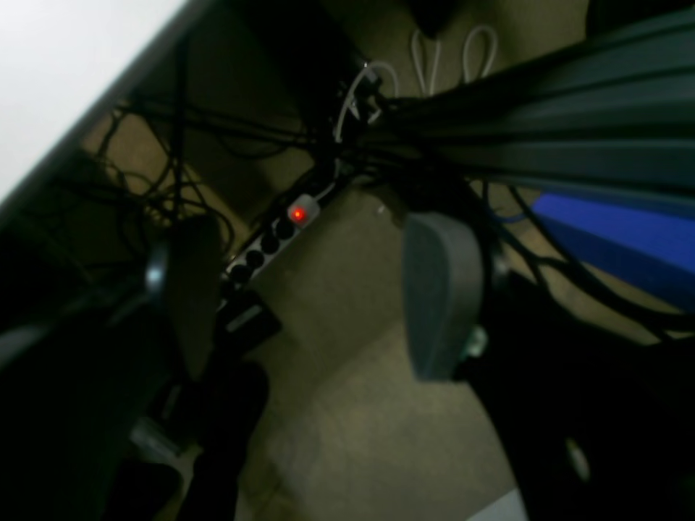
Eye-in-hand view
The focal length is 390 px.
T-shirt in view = false
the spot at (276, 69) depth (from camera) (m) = 0.748
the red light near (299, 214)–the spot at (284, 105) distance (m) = 0.221
